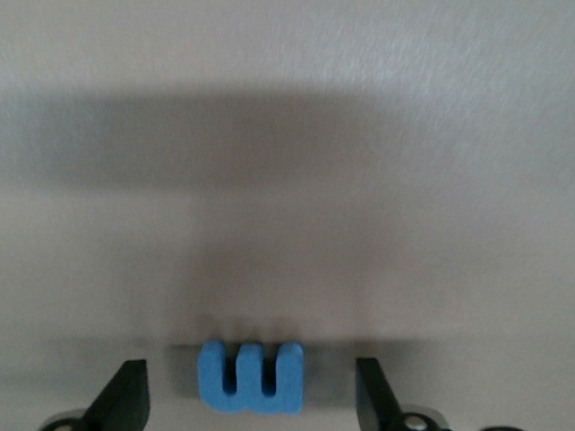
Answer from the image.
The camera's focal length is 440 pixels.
depth to point (x=487, y=173) (meters) = 0.136
point (x=37, y=39) depth (meters) = 0.134
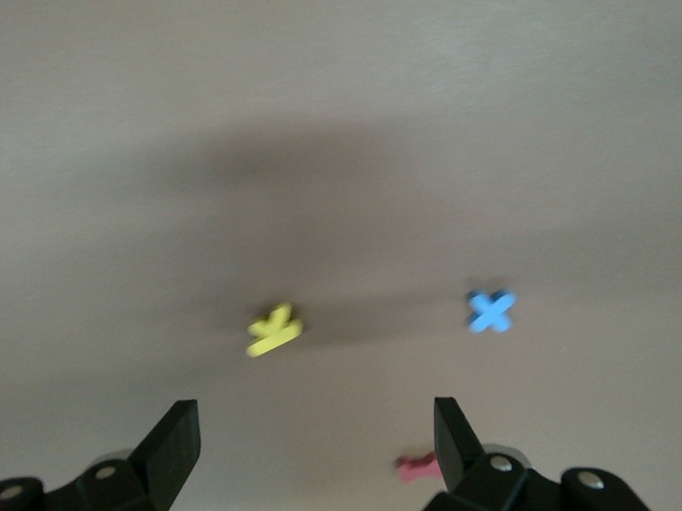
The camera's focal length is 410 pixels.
depth to point (x=260, y=102) (meters) = 0.215
point (x=605, y=118) depth (meters) = 0.209
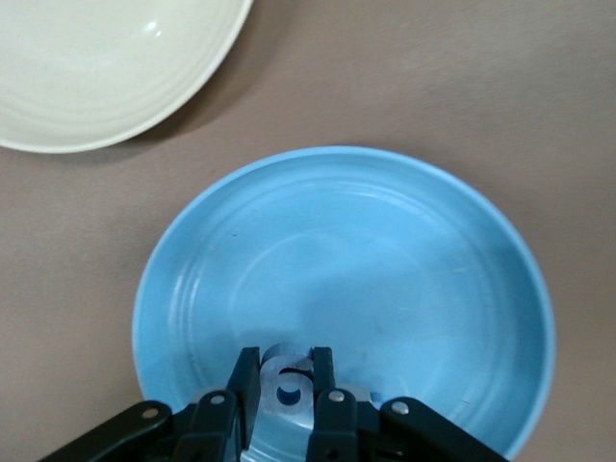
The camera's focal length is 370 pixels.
depth to point (x=54, y=37) (meters) = 0.181
point (x=529, y=83) depth (meters) = 0.172
